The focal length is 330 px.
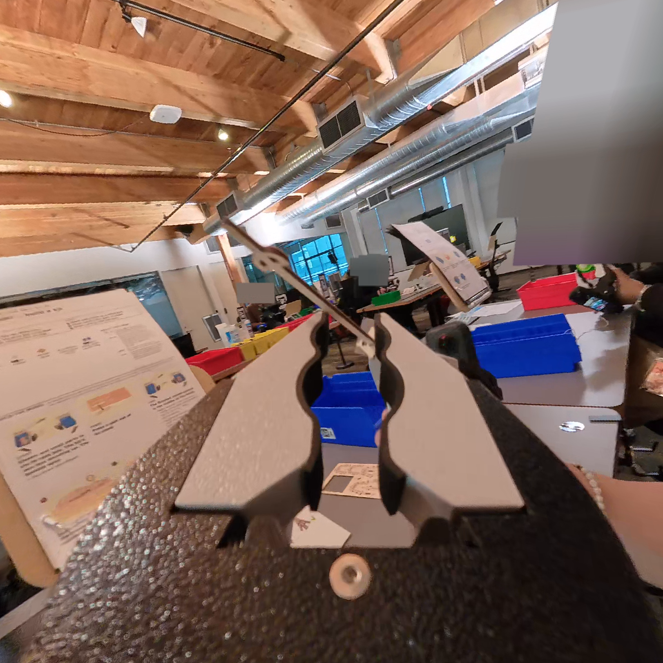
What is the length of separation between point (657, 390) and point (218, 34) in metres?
4.006

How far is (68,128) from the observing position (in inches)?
153.59

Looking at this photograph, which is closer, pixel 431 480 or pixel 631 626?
pixel 631 626

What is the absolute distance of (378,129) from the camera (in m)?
3.878

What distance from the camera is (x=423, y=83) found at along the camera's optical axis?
3281mm

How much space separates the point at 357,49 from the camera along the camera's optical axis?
342.3cm

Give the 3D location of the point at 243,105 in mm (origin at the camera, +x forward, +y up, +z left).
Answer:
(3929, 2511, 965)

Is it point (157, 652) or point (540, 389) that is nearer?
point (157, 652)

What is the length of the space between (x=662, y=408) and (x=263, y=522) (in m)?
1.221

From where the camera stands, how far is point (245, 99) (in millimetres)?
3958

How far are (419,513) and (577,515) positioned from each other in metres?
0.030

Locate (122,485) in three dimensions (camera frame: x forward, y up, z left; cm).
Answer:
(6.8, -3.2, 4.2)

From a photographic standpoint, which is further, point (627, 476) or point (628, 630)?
point (627, 476)

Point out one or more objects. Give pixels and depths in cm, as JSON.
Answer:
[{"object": "instruction sheet", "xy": [75, 391], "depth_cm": 56.4}, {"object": "thin dark wooden strip", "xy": [273, 260], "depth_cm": 12.0}, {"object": "cut wooden sheet", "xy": [353, 479], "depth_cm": 59.7}, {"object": "grey table", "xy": [555, 382], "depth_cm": 72.2}]

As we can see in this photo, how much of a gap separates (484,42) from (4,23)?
3.646 metres

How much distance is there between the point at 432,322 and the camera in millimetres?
4194

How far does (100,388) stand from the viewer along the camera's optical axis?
583 mm

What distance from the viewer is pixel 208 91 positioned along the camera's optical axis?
144.64 inches
